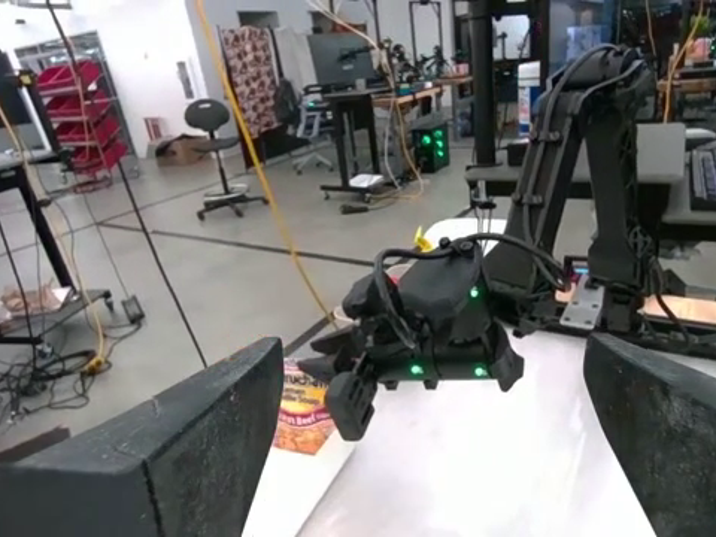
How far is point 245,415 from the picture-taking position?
0.084 metres

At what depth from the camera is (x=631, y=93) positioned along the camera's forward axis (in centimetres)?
45.7

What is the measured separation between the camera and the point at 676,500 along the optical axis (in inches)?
2.98

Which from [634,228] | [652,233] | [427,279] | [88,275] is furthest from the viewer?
[88,275]

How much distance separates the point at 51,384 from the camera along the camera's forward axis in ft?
7.912

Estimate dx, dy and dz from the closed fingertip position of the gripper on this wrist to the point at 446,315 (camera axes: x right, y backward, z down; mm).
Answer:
(47, -250, 15)

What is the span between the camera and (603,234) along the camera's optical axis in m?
0.598

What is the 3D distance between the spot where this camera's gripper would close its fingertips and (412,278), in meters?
0.281

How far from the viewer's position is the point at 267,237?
3.869 meters

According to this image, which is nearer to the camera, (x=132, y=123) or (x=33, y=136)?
(x=33, y=136)

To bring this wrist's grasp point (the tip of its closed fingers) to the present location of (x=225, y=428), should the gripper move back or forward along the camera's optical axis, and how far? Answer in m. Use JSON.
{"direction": "back", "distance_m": 0.031}

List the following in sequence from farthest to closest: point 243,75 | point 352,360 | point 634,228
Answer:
point 243,75
point 634,228
point 352,360

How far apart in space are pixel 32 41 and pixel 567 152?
6.880 meters

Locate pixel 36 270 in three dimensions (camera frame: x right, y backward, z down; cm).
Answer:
(-207.2, -329.8, 1.6)

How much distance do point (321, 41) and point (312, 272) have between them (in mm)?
2181

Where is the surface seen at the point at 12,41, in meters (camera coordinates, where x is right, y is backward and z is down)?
(-3.709, -5.542, -2.455)

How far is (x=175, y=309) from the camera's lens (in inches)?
116.42

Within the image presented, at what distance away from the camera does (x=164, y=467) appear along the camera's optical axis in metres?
0.062

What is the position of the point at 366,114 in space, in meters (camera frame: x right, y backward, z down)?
(0.083, -4.391, -1.396)

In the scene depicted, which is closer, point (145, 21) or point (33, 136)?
point (33, 136)

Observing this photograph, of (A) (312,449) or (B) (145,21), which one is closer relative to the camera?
(A) (312,449)

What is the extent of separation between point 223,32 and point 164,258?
3.349 metres

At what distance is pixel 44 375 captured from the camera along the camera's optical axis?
8.015 ft

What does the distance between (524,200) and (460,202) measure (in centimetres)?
368.4

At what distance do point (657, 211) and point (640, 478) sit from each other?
3.344 ft

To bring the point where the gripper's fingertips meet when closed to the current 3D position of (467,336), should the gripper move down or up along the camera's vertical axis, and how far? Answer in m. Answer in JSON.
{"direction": "down", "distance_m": 0.035}

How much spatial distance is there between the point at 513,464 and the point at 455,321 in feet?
0.768
